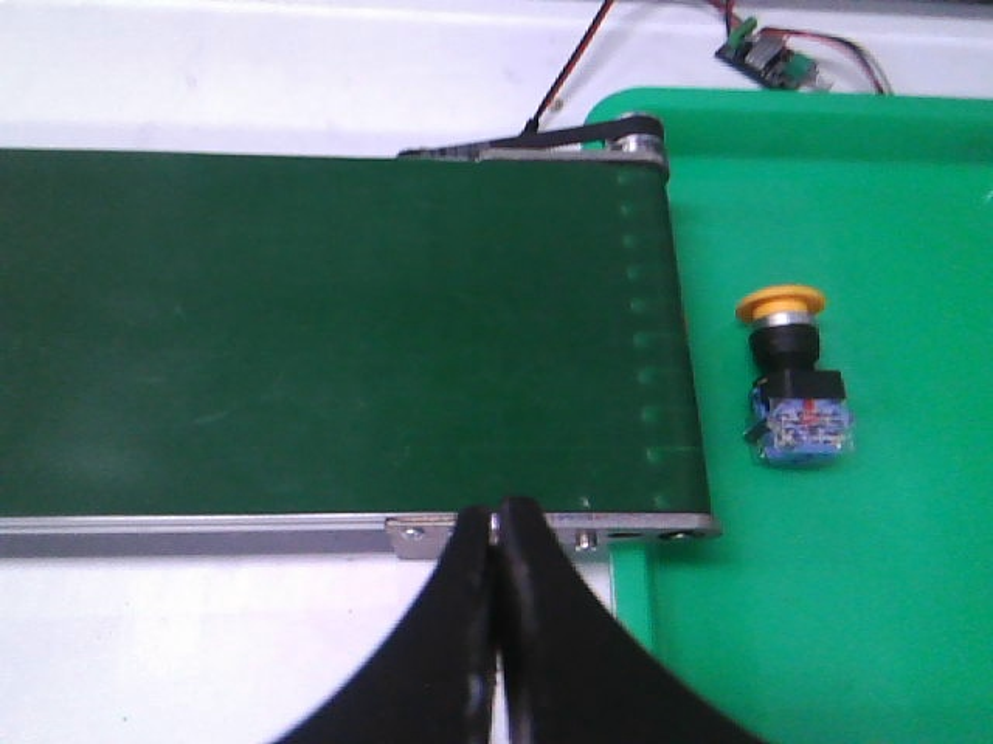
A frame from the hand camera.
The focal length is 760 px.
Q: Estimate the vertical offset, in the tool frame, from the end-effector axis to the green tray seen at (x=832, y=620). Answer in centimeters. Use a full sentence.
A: In the end effector's frame, the vertical correction needed to align with the green tray seen at (x=832, y=620) is 14.0 centimeters down.
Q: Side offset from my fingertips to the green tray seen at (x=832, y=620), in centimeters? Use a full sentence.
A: Centering the tool tip on the green tray seen at (x=832, y=620) calls for a sideways translation of 13.4 centimeters right.
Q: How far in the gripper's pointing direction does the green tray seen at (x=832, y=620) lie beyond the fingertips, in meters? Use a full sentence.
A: The approach-axis offset between the TCP and the green tray seen at (x=832, y=620) is 0.157 meters.
